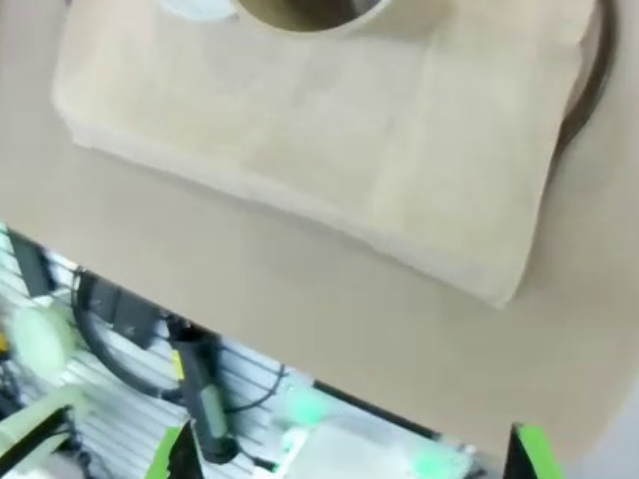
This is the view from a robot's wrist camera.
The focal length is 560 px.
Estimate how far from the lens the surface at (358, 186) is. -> It's about 387 millimeters away.
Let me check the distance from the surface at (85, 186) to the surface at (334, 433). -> Close to 382 millimeters.
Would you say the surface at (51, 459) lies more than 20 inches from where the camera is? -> yes
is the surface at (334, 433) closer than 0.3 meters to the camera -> no
